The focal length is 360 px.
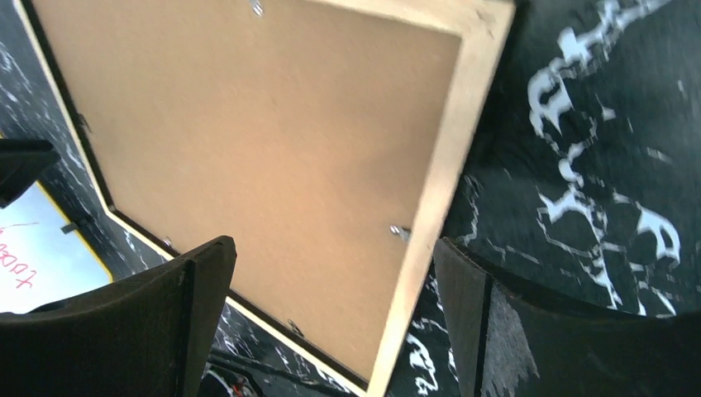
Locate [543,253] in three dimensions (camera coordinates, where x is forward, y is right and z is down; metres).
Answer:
(0.186, 0.101, 0.027)

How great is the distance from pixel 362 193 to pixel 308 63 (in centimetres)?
8.4

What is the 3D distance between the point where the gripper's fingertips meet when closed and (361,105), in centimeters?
8.7

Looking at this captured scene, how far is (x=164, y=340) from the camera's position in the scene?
92 mm

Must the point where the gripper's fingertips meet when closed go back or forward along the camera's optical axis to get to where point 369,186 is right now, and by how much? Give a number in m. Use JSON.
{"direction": "forward", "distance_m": 0.074}

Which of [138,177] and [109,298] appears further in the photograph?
[138,177]

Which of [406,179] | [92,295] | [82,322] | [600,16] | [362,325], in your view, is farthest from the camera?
[362,325]

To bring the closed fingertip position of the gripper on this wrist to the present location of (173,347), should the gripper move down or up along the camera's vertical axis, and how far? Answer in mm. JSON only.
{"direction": "down", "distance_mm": 22}

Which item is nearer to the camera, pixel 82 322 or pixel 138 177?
pixel 82 322

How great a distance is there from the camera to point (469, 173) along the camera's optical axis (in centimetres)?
18.8

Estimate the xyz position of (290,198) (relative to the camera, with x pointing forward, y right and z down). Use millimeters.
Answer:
(271, -46, -3)

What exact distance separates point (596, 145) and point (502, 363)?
0.367 ft

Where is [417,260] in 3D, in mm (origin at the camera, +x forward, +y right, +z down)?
(230, 42, 37)

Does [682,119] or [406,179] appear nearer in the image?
[682,119]

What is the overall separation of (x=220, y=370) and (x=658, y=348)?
668mm

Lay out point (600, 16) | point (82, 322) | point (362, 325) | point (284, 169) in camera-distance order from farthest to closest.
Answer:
1. point (362, 325)
2. point (284, 169)
3. point (600, 16)
4. point (82, 322)

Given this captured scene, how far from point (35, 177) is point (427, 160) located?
19.83 inches

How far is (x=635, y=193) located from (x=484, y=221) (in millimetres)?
68

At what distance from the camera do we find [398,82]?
7.06 inches

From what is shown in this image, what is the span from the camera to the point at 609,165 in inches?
5.91

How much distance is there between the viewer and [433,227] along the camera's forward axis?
0.209 metres

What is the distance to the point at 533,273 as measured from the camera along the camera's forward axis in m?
0.195

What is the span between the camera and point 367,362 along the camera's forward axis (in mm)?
329

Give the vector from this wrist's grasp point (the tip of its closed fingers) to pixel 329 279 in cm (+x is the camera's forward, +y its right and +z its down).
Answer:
(14.5, -1.0, 4.5)

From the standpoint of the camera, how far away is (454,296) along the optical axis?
0.403ft

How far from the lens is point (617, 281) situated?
172 millimetres

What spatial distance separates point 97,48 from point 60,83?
0.409 ft
